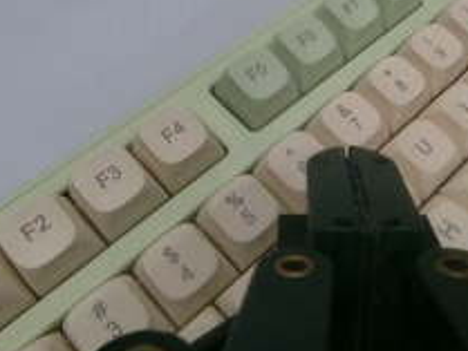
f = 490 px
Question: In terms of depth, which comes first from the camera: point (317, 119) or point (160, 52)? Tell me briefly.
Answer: It looks like point (317, 119) is nearer.

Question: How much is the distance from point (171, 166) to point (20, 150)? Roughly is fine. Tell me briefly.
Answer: About 77 millimeters, straight-line.

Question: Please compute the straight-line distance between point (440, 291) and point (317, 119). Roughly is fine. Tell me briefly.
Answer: The distance is about 72 millimeters.

